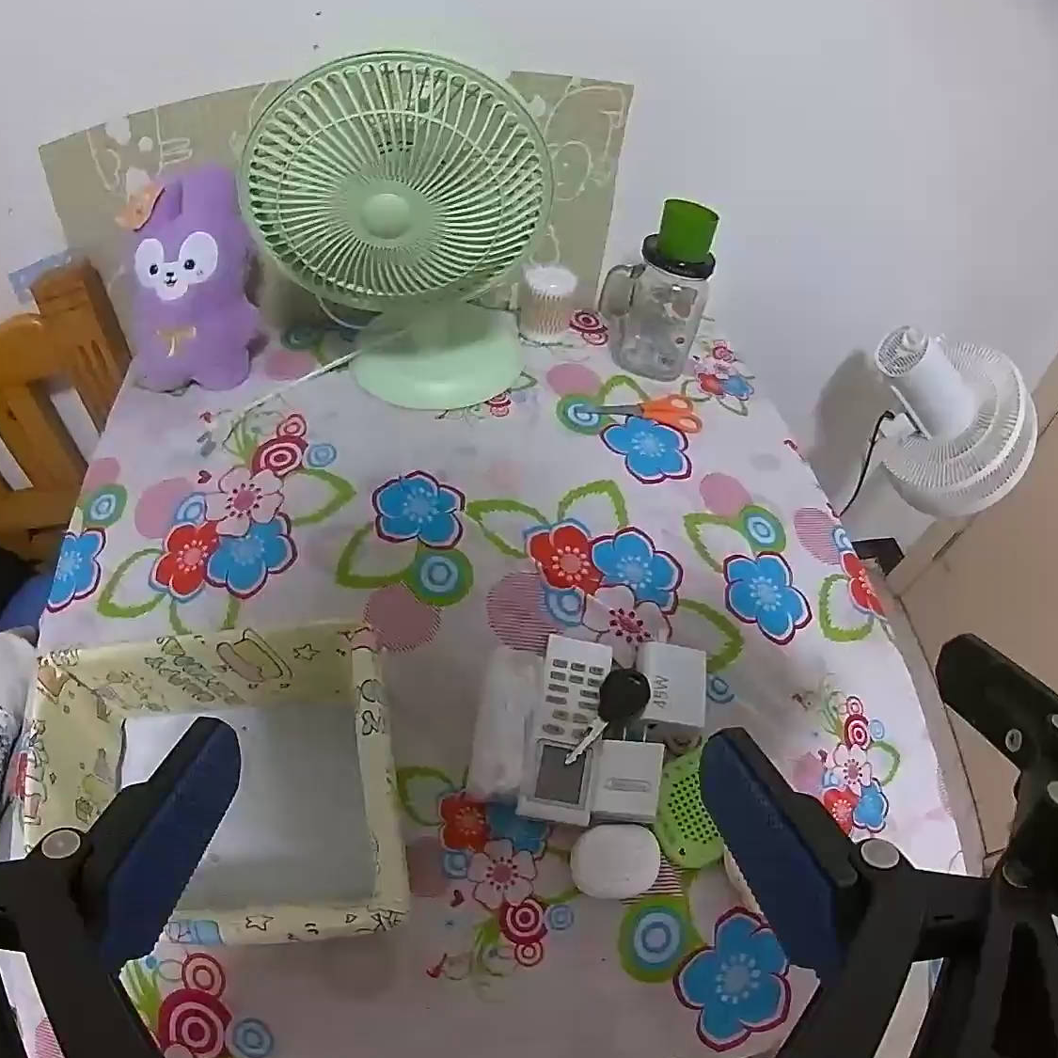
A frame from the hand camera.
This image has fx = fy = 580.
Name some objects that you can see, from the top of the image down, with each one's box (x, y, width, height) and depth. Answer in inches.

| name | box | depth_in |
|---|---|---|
| green electric fan | [239, 51, 314, 359] | 12.1 |
| purple plush toy | [133, 166, 126, 225] | 18.7 |
| cotton swab container | [519, 264, 60, 79] | 21.3 |
| orange scissors | [596, 395, 107, 39] | 21.3 |
| white remote control | [517, 636, 95, 191] | 12.7 |
| white power adapter | [637, 641, 69, 101] | 14.0 |
| white power adapter | [591, 740, 74, 84] | 12.5 |
| green electric fan | [653, 743, 72, 126] | 12.3 |

